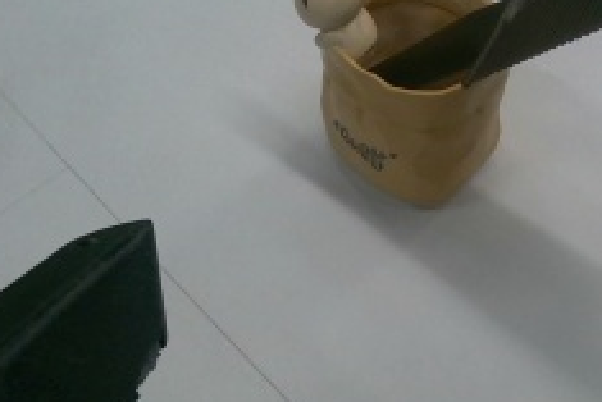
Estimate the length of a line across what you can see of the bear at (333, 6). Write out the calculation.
Physical size ≈ 2.4 cm
Edges: (299, 14), (362, 1)
Size in the image = √((362 - 299)² + (14 - 1)²) = 64 px
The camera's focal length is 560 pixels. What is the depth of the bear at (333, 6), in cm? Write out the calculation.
Depth = focal length × physical size / size in the image = 560 × 2.4 / 64 = 21.0 cm
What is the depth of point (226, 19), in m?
0.35
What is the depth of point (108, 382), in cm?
7.5
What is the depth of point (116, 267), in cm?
7.7
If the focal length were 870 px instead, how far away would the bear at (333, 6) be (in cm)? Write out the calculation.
Depth = focal length × physical size / size in the image = 870 × 2.4 / 64 = 32.6 cm
